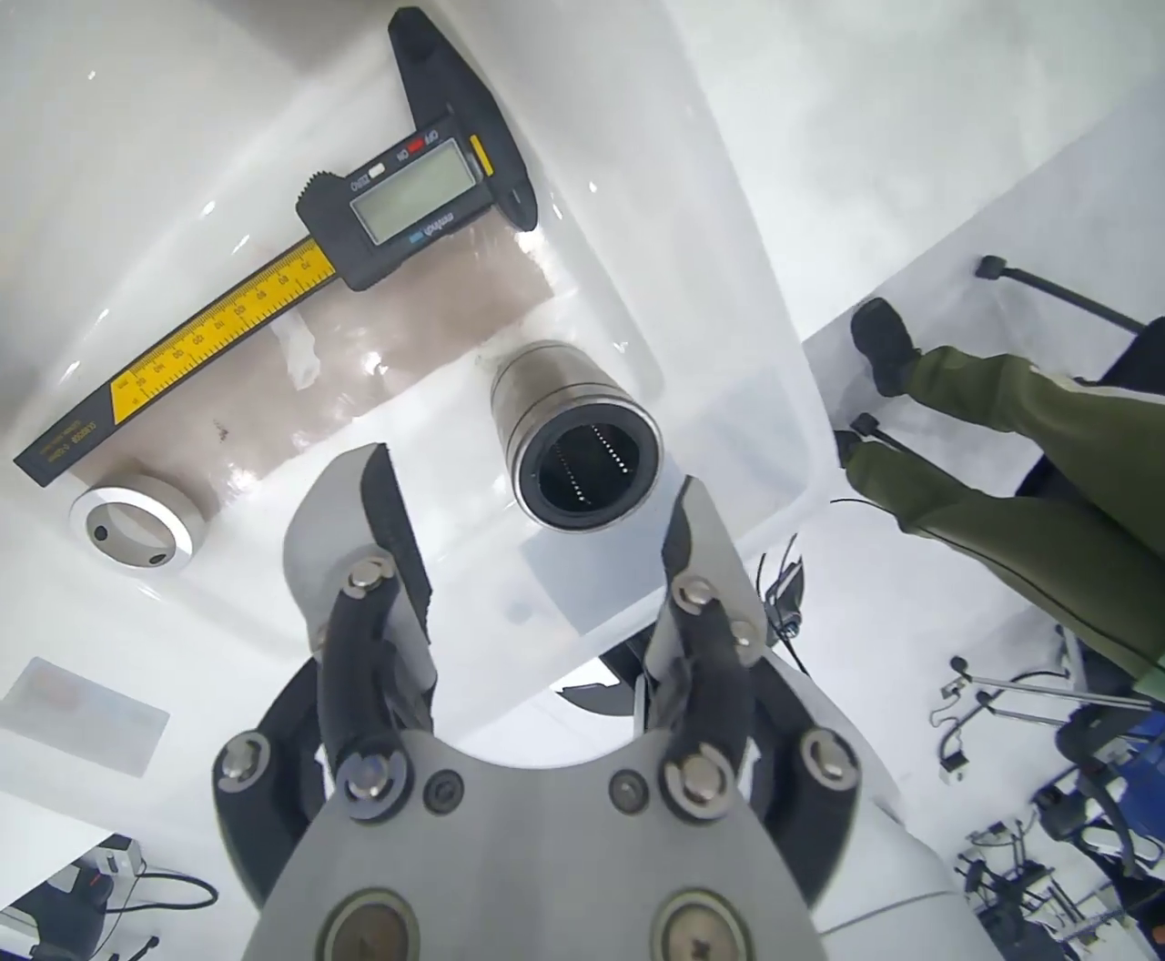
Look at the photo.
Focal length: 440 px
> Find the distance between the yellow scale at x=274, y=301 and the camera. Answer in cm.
15.4 cm
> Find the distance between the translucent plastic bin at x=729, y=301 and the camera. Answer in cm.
19.7 cm
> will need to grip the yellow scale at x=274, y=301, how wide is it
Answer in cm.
1.5 cm
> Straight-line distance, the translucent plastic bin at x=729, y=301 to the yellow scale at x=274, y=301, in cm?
18.8 cm
